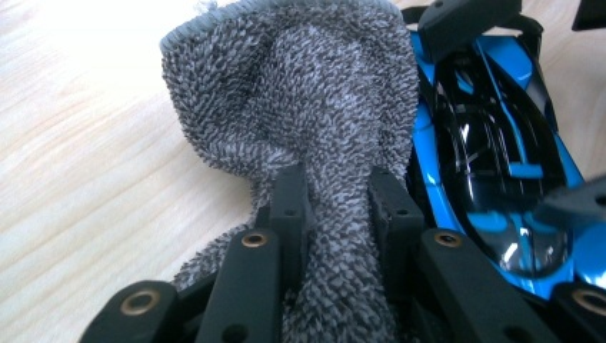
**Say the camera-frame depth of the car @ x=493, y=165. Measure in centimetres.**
10.5 cm

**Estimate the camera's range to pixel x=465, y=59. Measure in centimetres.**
13.4 cm

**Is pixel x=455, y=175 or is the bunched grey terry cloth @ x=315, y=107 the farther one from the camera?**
pixel x=455, y=175

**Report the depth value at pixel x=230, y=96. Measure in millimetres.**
94 mm

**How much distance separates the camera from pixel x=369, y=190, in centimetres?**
8.0 cm

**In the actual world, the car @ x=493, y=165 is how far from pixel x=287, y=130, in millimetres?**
71 mm

